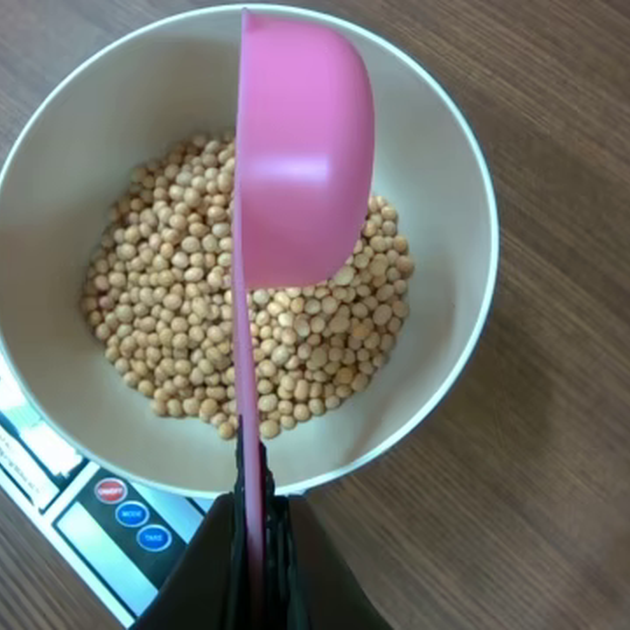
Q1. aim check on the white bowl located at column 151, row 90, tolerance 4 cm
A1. no

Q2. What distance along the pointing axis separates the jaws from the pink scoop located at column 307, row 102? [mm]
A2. 39 mm

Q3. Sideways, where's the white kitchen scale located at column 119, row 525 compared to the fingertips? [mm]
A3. left: 64 mm

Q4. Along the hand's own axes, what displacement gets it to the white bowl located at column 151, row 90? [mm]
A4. left: 45 mm; up: 59 mm; forward: 167 mm

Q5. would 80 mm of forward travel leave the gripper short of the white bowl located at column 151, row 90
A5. yes

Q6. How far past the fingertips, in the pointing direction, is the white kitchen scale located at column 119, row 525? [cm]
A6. 11.6 cm

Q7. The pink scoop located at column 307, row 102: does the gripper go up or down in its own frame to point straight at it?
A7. up

